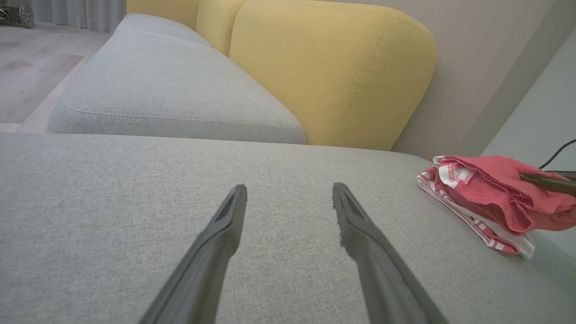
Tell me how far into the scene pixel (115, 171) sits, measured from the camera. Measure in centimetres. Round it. 21 centimetres, roughly.
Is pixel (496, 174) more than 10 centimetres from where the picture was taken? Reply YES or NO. YES
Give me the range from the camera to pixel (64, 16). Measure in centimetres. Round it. 229 centimetres, roughly.
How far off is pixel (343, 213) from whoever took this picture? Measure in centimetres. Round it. Somewhere near 8 centimetres.
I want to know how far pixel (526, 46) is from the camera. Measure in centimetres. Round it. Its depth is about 49 centimetres.
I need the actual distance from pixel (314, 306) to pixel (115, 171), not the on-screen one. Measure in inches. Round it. About 8 inches apart.
